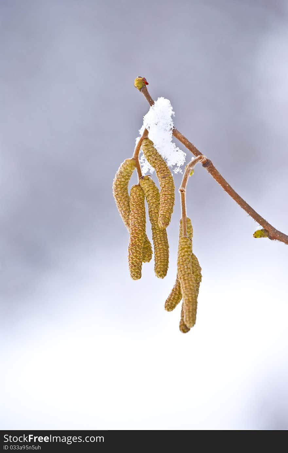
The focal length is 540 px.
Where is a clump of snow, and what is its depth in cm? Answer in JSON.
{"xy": [162, 135], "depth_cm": 22.0}
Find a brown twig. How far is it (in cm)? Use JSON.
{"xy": [183, 190], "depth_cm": 21.2}
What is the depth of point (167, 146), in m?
0.224
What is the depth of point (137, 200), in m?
0.223
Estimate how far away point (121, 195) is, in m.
0.229
